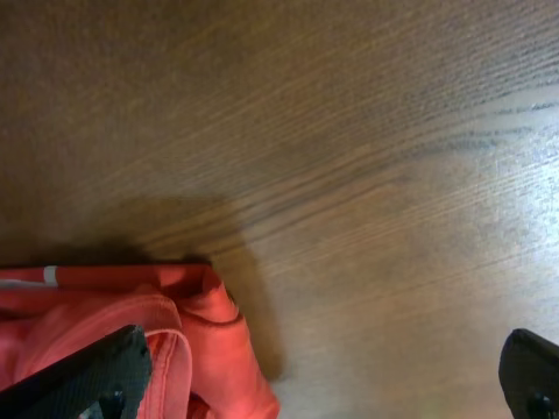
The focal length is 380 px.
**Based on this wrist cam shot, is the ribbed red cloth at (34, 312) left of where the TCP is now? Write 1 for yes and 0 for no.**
1

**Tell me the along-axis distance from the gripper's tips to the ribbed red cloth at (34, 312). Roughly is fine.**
0.11 metres more.

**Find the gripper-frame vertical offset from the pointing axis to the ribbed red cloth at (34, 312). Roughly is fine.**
You'd move 0.08 metres down.

